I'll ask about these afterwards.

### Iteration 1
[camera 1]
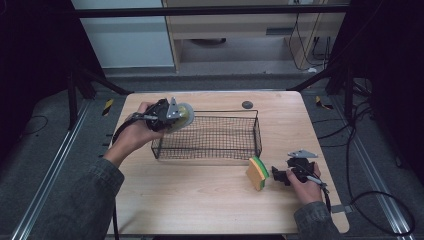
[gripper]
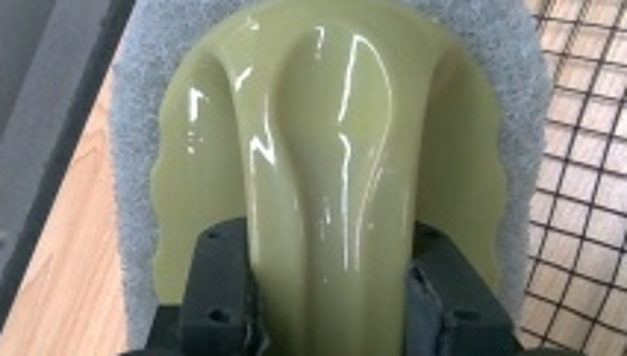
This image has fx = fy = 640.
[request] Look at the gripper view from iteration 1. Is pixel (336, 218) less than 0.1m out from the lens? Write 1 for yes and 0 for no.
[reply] 1

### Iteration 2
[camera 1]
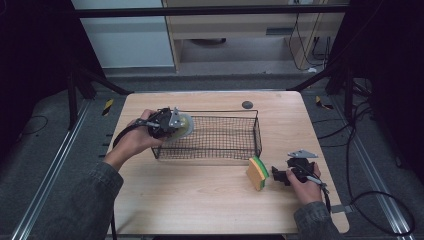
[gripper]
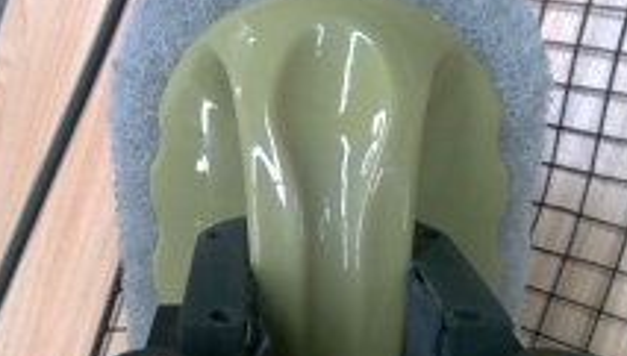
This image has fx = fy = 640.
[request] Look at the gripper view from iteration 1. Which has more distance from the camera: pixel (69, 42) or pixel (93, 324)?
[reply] Depth comparison of pixel (93, 324) and pixel (69, 42): the farther is pixel (69, 42).
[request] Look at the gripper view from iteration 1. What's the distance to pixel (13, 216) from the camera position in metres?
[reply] The camera sees pixel (13, 216) at a depth of 1.333m.
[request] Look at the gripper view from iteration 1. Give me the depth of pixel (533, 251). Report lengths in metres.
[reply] The camera depth at pixel (533, 251) is 0.243m.
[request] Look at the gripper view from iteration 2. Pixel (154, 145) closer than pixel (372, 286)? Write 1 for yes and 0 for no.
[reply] 0
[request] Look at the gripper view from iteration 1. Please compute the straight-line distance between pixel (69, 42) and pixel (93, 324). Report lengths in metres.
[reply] The direct distance between pixel (69, 42) and pixel (93, 324) works out to 1.203m.
